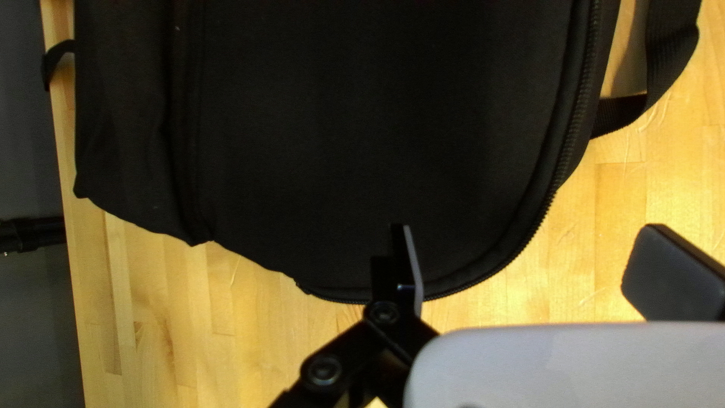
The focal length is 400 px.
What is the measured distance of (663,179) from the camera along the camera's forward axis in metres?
0.245

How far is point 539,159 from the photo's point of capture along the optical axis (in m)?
0.166

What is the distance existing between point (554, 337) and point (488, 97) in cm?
12.0

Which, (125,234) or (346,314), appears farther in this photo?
(125,234)

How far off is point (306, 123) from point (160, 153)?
0.295 feet

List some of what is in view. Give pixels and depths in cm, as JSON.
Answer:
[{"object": "backpack", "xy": [362, 121], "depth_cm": 19.8}]

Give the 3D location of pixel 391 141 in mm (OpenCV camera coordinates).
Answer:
(15, -34, 194)

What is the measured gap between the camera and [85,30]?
0.280m

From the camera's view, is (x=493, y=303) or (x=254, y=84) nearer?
(x=254, y=84)

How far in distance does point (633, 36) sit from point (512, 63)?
14.0 centimetres

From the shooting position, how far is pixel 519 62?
164 mm

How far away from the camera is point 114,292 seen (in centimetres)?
44.7

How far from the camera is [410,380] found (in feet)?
0.247

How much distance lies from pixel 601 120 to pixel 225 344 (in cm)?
37.4

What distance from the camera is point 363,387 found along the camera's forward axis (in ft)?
0.327

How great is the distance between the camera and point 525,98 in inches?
6.48

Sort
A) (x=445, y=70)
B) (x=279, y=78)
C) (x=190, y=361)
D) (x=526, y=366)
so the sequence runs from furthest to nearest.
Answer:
(x=190, y=361) → (x=279, y=78) → (x=445, y=70) → (x=526, y=366)

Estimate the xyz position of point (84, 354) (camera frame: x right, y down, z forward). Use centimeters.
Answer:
(-33.4, 17.3, 48.0)
